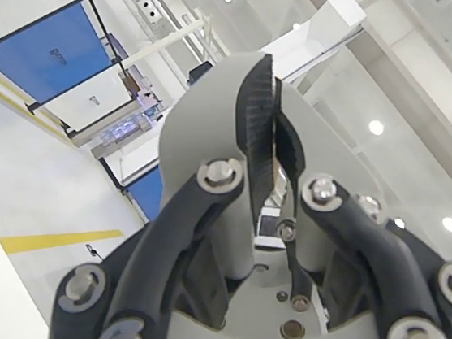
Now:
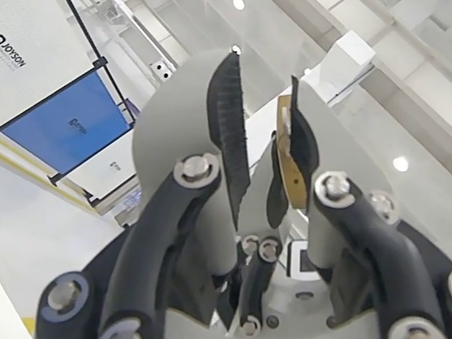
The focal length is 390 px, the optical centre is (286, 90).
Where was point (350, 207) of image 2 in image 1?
moved
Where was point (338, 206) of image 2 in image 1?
moved
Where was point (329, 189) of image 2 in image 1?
moved
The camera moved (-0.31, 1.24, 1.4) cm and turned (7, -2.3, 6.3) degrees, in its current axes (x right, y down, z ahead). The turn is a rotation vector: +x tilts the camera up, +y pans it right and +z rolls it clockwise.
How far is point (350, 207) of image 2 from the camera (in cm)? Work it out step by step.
Same point in image 1: it moved, so can't triangulate
Estimated depth ≈ 9.1 cm
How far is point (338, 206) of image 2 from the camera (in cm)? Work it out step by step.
Same point in image 1: it moved, so can't triangulate
Estimated depth ≈ 9.2 cm
